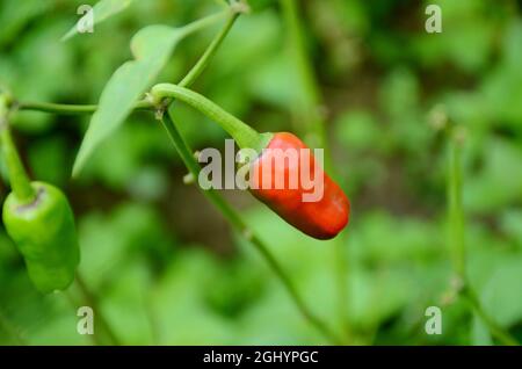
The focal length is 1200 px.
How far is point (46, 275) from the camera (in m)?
0.284
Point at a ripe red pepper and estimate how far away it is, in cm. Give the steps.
Location: (274, 197)
Edge pixels: (160, 84), (341, 228)
Span in the image = √((341 - 160)² + (228 - 84)²) = 231 px
Actual span ≈ 5.3 cm
Distance = focal length × actual span / span in the image = 1200 × 5.3 / 231 = 27.5 cm
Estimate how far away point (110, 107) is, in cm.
24.3
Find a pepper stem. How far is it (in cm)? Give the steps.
Location: (215, 115)
Edge pixels: (156, 85), (267, 144)
Span in the image = √((267 - 156)² + (144 - 85)²) = 126 px
Actual span ≈ 2.8 cm
Distance = focal length × actual span / span in the image = 1200 × 2.8 / 126 = 26.7 cm
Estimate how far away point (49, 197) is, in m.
0.273
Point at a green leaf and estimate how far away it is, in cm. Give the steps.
Location: (128, 85)
Edge pixels: (73, 175), (168, 27)
Span in the image = √((168 - 73)² + (175 - 27)²) = 176 px
Actual span ≈ 3.7 cm
Distance = focal length × actual span / span in the image = 1200 × 3.7 / 176 = 25.2 cm
